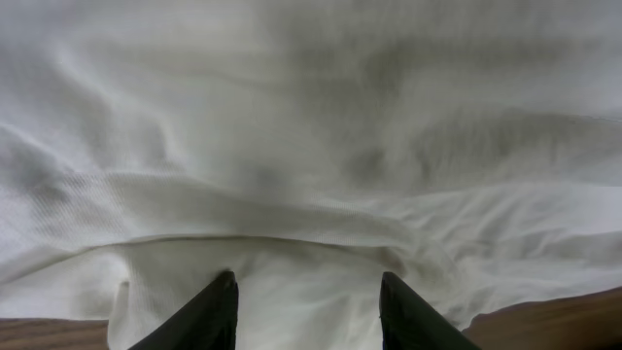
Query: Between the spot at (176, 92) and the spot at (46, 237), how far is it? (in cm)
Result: 5.8 cm
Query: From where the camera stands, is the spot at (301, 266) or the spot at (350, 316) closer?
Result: the spot at (301, 266)
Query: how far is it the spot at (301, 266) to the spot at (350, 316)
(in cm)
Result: 5.0 cm
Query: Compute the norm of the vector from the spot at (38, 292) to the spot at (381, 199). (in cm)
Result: 12.0 cm
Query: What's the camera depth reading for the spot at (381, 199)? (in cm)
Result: 12.1 cm
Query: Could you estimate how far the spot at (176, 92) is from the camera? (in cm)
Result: 8.4 cm
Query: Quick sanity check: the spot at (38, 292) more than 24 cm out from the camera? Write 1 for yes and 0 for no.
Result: 0
